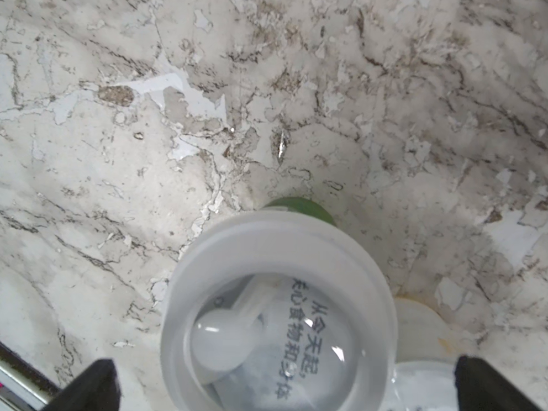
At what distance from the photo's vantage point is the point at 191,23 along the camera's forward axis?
15.8 centimetres

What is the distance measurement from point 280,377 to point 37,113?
0.16 metres

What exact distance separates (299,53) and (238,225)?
0.291 ft

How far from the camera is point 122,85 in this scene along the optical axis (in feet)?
0.56

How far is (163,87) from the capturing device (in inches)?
6.61

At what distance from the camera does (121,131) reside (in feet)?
0.58

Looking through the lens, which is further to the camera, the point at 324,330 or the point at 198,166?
the point at 198,166

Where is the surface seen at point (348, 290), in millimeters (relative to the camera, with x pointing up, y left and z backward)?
(-20, -19, -96)

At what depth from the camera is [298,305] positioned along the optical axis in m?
0.10

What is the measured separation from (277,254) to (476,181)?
111 mm

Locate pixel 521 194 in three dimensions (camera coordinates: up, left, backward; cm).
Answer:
(0.5, -10.7, -16.0)

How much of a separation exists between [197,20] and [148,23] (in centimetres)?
2.3

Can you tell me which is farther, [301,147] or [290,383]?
[301,147]

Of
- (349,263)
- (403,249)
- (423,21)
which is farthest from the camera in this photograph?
(403,249)

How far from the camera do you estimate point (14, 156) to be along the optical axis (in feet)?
0.61

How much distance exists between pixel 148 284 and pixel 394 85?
0.494 feet

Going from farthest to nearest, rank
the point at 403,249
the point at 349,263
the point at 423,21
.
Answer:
the point at 403,249 → the point at 423,21 → the point at 349,263

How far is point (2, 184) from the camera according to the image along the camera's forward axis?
0.632ft

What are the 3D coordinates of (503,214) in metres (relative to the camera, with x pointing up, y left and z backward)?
(-0.003, -0.101, -0.164)

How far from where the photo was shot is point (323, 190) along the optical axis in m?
0.17

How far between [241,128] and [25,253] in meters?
0.14

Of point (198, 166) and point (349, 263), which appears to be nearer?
point (349, 263)

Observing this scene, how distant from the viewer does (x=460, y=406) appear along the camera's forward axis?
0.10 m
